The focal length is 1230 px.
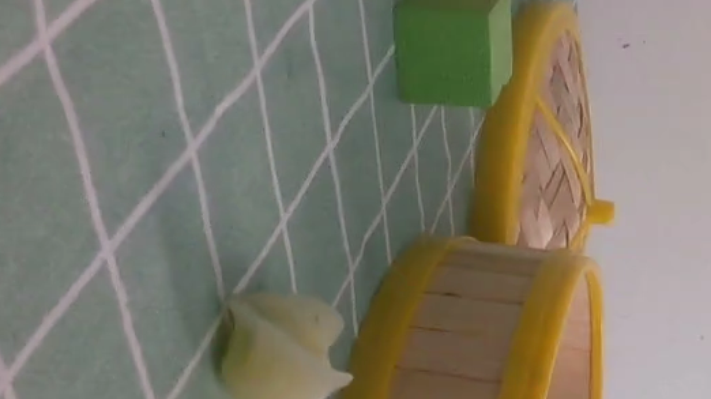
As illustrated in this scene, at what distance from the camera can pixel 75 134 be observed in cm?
24.5

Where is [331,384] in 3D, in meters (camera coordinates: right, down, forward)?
(-0.006, 0.048, 0.318)

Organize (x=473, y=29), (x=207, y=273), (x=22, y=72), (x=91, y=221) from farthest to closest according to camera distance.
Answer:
(x=473, y=29) > (x=207, y=273) > (x=91, y=221) > (x=22, y=72)

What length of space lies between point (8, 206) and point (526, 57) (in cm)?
40.6

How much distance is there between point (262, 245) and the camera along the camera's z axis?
338 mm

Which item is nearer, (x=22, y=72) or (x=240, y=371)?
(x=22, y=72)

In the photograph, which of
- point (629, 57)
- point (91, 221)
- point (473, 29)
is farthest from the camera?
point (629, 57)

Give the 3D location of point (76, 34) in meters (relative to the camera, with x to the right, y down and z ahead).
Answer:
(-0.051, -0.030, 0.242)

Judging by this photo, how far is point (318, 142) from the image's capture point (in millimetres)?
371

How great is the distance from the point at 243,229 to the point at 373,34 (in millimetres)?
113

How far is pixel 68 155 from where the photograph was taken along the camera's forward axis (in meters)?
0.244

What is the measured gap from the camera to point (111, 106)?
0.256 m

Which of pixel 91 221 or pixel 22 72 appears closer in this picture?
pixel 22 72

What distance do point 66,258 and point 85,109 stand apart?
0.094 ft

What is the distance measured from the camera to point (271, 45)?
13.03 inches

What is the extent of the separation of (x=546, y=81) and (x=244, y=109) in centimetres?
32.5

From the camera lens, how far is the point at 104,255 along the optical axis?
0.260 m

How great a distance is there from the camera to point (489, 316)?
428 mm

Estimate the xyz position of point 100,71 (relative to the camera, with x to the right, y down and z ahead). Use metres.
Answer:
(-0.049, -0.025, 0.252)

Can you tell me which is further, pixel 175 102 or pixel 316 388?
pixel 316 388

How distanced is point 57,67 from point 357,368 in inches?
8.03

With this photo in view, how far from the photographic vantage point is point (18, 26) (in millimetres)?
225

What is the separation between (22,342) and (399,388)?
193 millimetres
